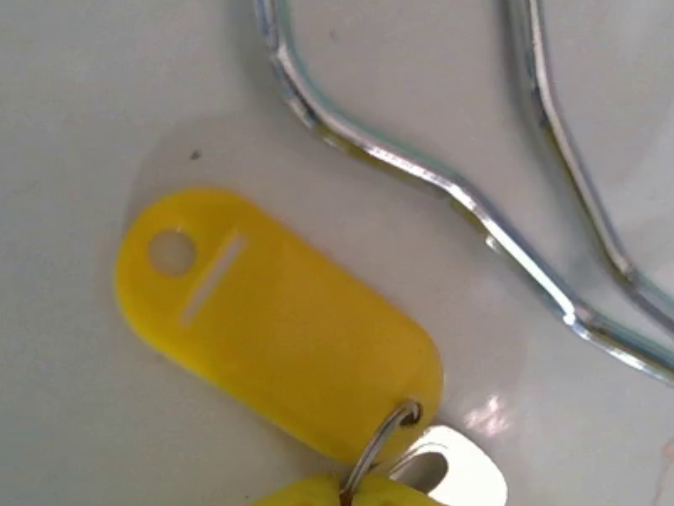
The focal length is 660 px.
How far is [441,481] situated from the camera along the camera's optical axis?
9.9 cm

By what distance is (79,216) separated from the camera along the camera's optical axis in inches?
3.13

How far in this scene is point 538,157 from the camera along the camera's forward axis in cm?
9.9

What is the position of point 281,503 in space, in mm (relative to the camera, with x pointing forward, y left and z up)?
(81, 7, -31)

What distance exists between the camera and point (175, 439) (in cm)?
8.6

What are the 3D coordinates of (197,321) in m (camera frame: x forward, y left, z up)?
(0.083, 0.017, -0.009)

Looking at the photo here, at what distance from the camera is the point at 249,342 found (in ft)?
0.28

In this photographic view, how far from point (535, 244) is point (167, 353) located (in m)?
0.06

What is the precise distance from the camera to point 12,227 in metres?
0.08

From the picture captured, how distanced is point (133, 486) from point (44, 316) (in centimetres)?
2.5

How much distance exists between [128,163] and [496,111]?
2.03 inches

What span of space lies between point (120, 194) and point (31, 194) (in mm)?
10

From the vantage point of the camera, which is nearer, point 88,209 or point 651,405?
point 88,209

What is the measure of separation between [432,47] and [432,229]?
0.03m

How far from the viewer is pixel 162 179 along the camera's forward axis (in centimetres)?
8.2

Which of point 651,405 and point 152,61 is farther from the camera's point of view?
point 651,405

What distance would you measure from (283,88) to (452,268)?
35mm

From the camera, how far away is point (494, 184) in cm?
9.7

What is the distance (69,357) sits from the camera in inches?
3.18

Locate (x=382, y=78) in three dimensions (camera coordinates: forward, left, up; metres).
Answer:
(0.089, -0.006, 0.023)
